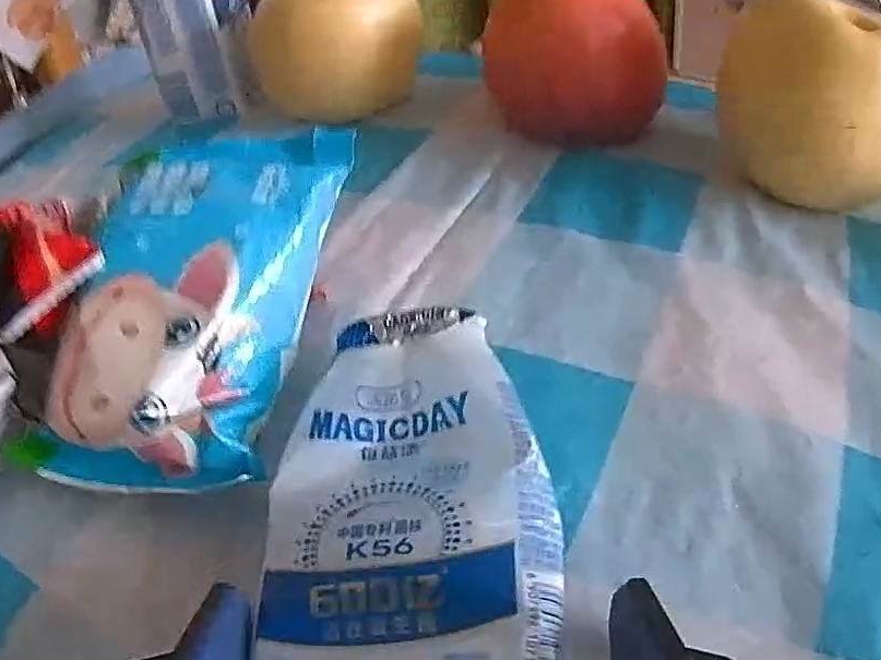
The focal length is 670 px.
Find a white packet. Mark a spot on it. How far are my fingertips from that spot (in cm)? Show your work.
Where the fingertips would meet: at (443, 608), depth ≈ 12.9 cm
White packet: at (411, 610), depth ≈ 10.8 cm
Forward = object depth - fingertip depth = 10.8 - 12.9 = -2.1 cm
Right of the fingertips ≈ -0.6 cm
Down from the fingertips ≈ -0.6 cm
Distance = √(forward² + right² + down²) = √((-2.1)² + (-0.6)² + (-0.6)²) = 2.3 cm
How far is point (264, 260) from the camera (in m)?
0.152
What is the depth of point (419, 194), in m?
0.228
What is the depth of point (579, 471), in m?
0.146
